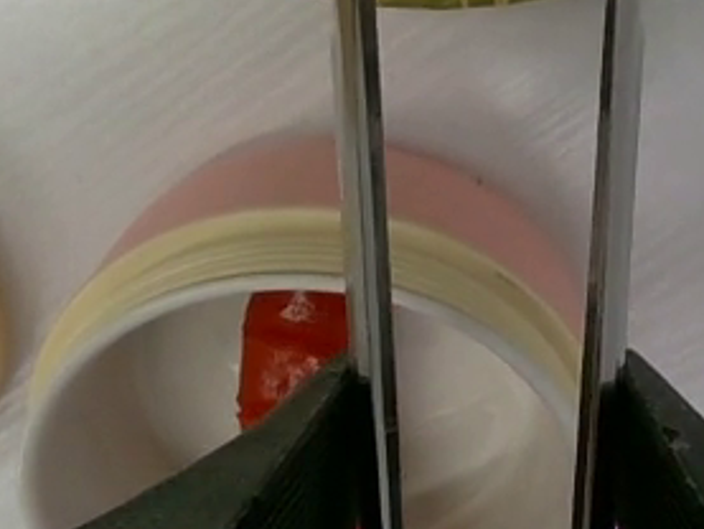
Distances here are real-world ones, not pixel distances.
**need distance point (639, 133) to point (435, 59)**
4.6 cm.

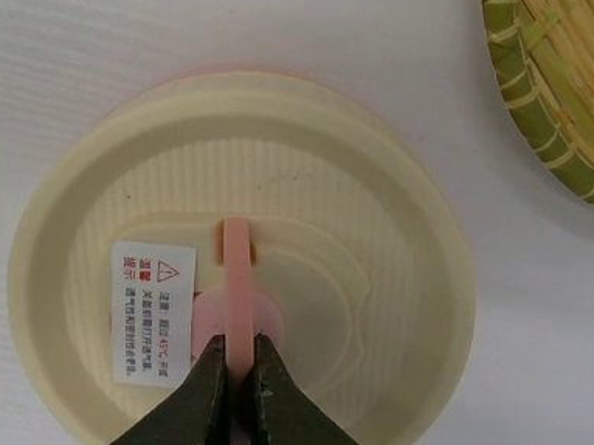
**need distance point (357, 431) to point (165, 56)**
12.3 cm.

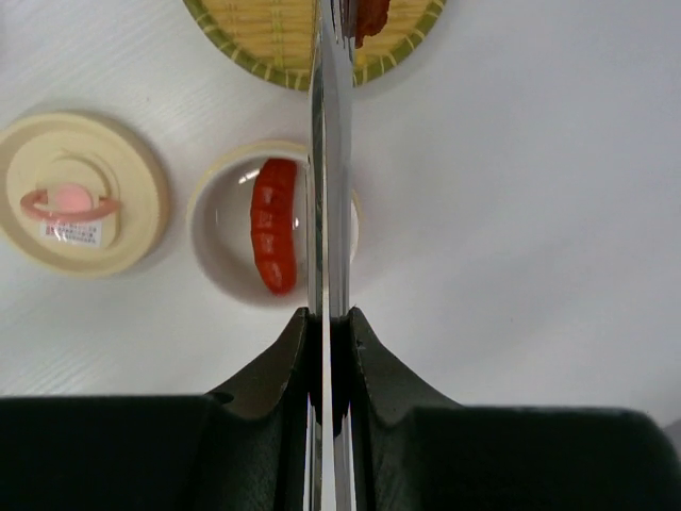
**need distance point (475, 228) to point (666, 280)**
19.6 cm.

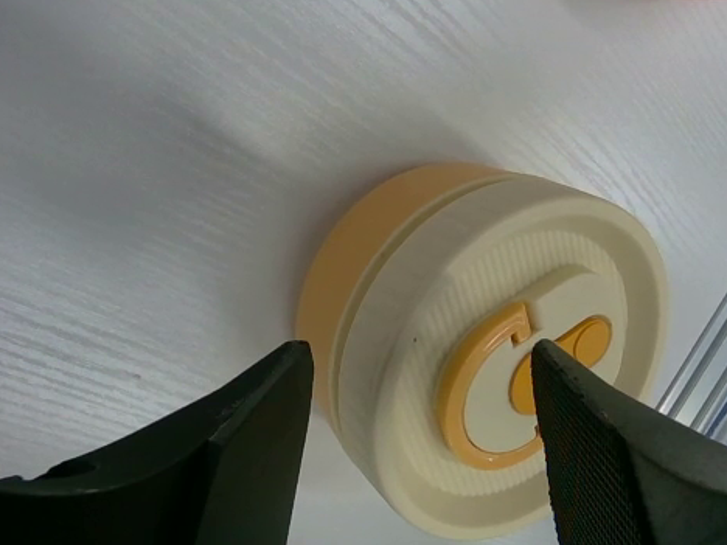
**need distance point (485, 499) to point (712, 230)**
20.6 cm.

